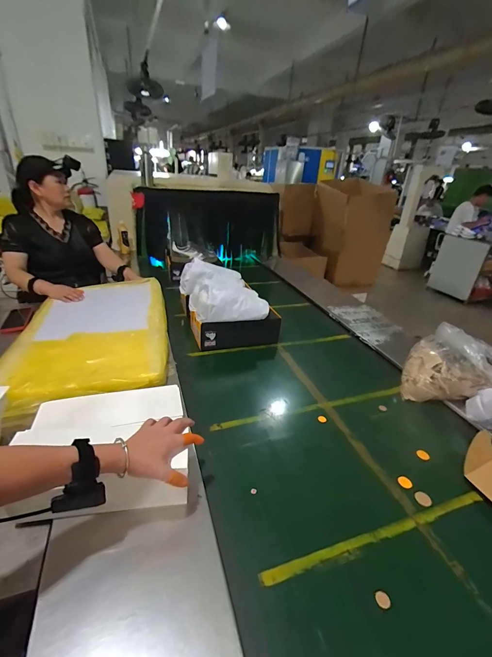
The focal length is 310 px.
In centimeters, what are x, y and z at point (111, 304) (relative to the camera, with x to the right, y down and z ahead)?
(-62.8, -11.0, 142.9)

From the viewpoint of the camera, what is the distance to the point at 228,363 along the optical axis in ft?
3.79

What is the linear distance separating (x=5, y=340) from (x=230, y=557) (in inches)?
43.76

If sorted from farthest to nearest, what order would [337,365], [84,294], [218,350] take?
1. [84,294]
2. [337,365]
3. [218,350]

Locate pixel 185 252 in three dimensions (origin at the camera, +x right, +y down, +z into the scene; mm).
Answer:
(-369, -460, 1852)

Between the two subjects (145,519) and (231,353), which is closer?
(145,519)

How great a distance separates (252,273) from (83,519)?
1.90 meters

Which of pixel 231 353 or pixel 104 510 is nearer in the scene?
pixel 104 510

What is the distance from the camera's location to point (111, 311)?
1411mm

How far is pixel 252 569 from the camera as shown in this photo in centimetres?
52.8

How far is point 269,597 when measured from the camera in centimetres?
49.9

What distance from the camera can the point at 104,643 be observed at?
16.64 inches

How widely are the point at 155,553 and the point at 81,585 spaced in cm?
11.1

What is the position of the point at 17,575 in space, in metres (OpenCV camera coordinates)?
(-0.363, 0.390, 0.484)

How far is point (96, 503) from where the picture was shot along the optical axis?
462 mm

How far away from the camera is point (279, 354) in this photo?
1.14 m

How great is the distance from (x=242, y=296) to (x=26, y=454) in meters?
0.82

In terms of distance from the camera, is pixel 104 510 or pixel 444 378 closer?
pixel 104 510

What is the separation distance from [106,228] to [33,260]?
125.0 cm

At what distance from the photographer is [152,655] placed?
417 mm

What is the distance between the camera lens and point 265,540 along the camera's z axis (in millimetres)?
568

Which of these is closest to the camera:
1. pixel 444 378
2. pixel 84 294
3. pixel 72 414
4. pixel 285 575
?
pixel 285 575

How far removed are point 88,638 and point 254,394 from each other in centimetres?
80.3
